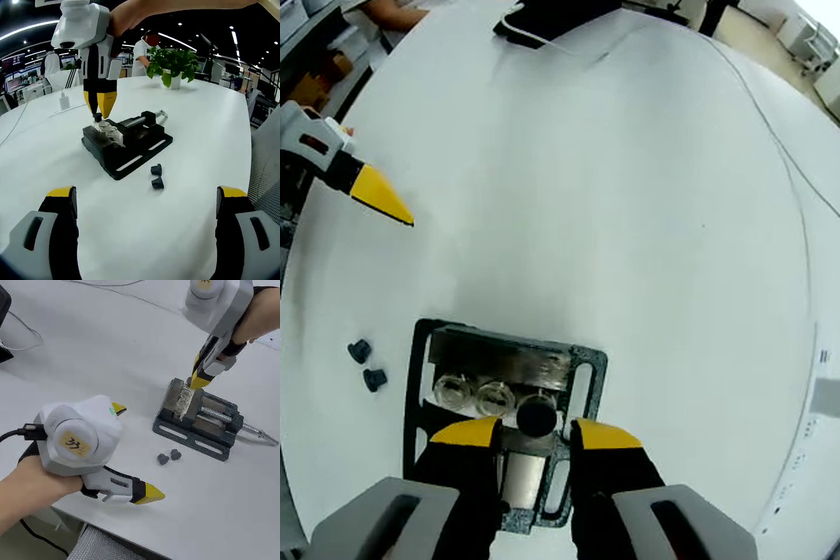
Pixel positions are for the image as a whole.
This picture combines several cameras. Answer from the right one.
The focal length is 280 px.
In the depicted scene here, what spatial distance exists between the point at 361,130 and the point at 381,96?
0.174 feet

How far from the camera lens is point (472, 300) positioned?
0.608ft

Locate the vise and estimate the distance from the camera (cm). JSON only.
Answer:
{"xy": [492, 346], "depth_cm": 14.0}

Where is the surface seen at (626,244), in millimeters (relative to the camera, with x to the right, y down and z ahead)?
(49, -27, 200)

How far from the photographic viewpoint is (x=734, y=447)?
0.179 metres

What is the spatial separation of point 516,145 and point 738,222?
8.16 inches

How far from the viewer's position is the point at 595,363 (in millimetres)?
178

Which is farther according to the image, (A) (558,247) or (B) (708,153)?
(B) (708,153)

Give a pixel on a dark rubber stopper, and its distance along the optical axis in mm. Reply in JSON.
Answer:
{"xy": [536, 416], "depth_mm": 115}

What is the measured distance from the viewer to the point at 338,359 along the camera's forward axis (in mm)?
168

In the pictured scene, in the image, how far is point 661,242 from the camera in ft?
0.663

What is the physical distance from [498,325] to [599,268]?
81mm

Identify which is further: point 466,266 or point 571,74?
point 571,74

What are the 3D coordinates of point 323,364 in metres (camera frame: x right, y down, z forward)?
(-0.204, 0.073, 0.166)

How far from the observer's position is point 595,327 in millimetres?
188

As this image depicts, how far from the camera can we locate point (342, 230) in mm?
187

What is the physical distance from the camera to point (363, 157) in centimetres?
20.0

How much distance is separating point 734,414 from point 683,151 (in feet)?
0.781

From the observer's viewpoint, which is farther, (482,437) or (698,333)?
(698,333)
